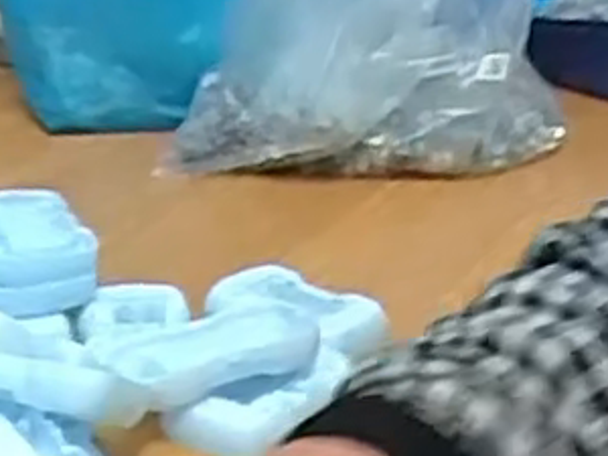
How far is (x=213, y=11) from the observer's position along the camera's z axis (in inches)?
36.07

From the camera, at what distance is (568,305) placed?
344mm

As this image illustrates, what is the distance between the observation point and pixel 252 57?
3.010ft

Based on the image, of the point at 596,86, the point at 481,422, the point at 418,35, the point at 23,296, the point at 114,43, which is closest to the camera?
the point at 481,422

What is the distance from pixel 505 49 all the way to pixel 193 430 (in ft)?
1.436

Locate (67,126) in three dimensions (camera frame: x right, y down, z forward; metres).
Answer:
(-0.170, -0.073, 0.969)

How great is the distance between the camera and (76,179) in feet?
2.993

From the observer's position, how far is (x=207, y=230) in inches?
33.39

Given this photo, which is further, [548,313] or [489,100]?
[489,100]

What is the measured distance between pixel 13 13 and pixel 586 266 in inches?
26.62

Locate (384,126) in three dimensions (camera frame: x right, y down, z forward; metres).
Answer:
(0.054, -0.068, 0.896)

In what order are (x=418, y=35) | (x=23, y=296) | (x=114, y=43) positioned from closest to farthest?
(x=23, y=296) < (x=418, y=35) < (x=114, y=43)

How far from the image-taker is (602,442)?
325 mm

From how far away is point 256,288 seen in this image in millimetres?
686

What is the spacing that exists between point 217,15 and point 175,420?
1.362 ft

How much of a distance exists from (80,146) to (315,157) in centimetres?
18.6

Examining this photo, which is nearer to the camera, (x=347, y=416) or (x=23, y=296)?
(x=347, y=416)

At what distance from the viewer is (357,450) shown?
30.8cm

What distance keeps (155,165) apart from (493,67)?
237 mm

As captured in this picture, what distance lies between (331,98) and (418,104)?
0.064 m

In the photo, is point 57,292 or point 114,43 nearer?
point 57,292

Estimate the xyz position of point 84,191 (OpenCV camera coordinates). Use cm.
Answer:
(-14.6, -2.4, 89.3)

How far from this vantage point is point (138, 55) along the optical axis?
954 mm
